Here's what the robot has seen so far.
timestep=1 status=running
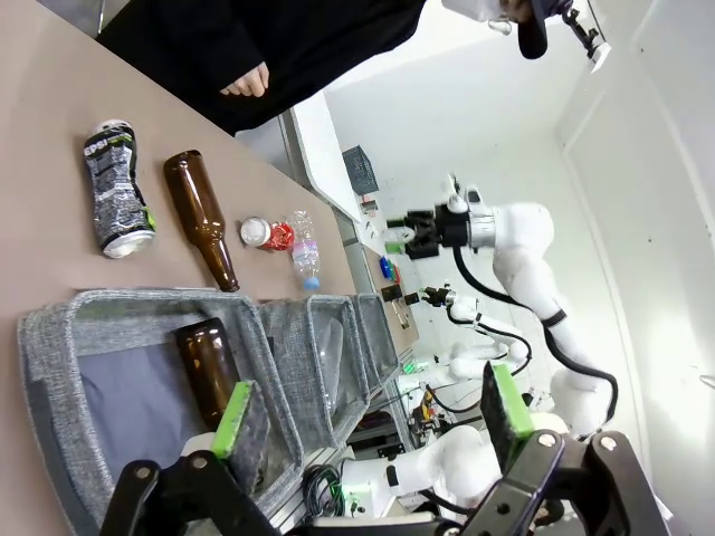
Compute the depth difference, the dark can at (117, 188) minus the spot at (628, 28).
Approximately -1195 mm.
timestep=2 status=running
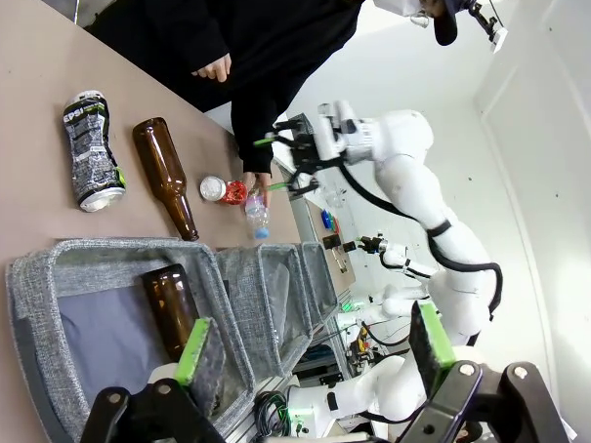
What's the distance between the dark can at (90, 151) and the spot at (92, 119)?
Somewhere around 38 mm.
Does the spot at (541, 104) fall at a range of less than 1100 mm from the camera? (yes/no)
No.
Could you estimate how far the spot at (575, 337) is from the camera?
The camera is 2462 mm from the spot at (575, 337).
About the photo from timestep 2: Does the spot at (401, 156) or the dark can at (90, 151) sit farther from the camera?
The spot at (401, 156), I'd say.
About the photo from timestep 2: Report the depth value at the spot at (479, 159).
3328 mm or so.
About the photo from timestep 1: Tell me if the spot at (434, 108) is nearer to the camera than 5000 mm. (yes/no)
Yes.
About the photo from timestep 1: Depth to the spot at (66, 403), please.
It's about 203 mm away.
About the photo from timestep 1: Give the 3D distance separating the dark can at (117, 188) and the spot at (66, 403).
That's roughly 220 mm.
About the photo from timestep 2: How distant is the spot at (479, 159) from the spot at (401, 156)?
I get 3223 mm.
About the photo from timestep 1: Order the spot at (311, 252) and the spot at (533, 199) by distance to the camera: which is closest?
Should be the spot at (311, 252).
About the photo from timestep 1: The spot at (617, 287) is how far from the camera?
Maybe 3146 mm.
